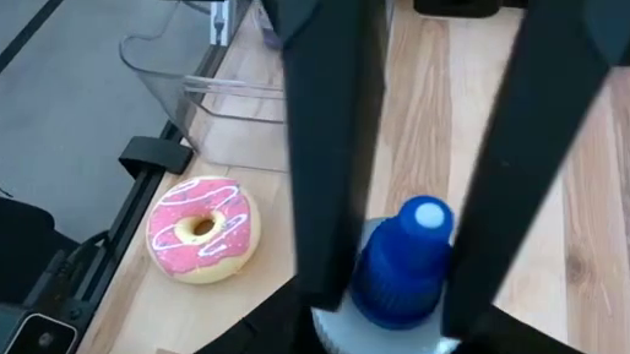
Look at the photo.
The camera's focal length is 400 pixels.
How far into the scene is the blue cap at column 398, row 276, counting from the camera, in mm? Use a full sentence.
The blue cap at column 398, row 276 sits 65 mm from the camera.
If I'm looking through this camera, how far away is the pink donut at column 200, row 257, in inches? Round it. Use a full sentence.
Seen from the camera, the pink donut at column 200, row 257 lies at a depth of 11 in.
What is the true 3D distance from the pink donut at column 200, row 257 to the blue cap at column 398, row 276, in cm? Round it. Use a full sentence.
As the crow flies, the pink donut at column 200, row 257 to the blue cap at column 398, row 276 is 23 cm.
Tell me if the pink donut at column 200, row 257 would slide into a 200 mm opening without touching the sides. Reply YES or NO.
YES
